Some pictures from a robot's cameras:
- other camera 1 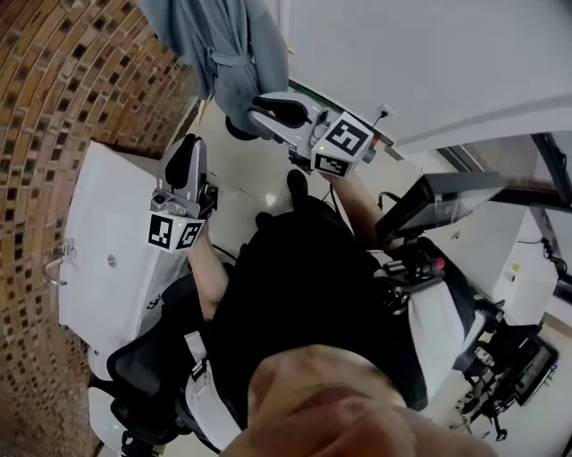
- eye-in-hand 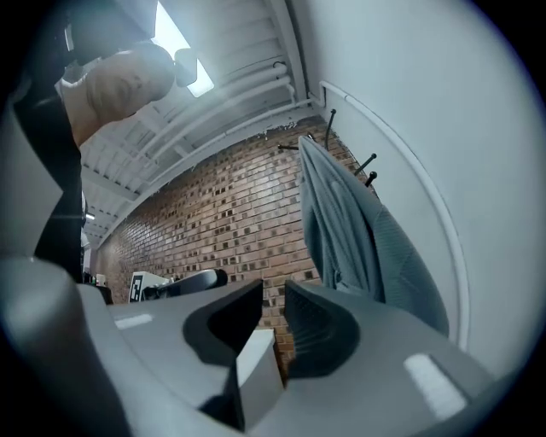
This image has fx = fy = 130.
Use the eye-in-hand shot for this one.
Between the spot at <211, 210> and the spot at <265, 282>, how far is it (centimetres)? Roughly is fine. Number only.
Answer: 73
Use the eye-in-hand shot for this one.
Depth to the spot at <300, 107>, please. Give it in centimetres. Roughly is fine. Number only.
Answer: 121
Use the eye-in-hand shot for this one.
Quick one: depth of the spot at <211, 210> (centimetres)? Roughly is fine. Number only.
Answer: 104
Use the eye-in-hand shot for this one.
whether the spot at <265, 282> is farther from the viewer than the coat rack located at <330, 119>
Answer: Yes.
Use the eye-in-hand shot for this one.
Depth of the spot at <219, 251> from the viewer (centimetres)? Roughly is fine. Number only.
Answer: 89
